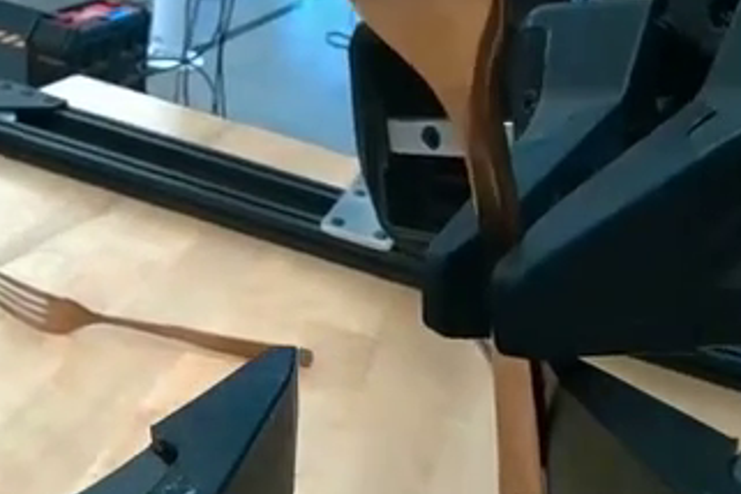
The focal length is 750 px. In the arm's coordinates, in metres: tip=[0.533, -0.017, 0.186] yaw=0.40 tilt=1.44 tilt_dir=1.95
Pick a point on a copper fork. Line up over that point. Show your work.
Copper fork: at (88, 317)
Spot straight below the gripper: (431, 398)
Error right in the picture ≈ -0.130 m
Error up in the picture ≈ 0.261 m
Picture right, in the arm's axes = (cos(yaw), sin(yaw)) = (cos(0.40), sin(0.40)) = (0.921, 0.389)
Picture up, in the arm's axes = (-sin(yaw), cos(yaw)) = (-0.389, 0.921)
Move = error right × picture right + error up × picture up = -0.130 × (0.921, 0.389) + 0.261 × (-0.389, 0.921) = (-0.221, 0.190) m
Target = tip + move = (0.533, -0.017) + (-0.221, 0.190) = (0.312, 0.173) m
Length of the move = √((-0.221)² + 0.190²) = 0.291 m
Lined up already (within 0.02 m)? 0.291 ≥ 0.02, so no
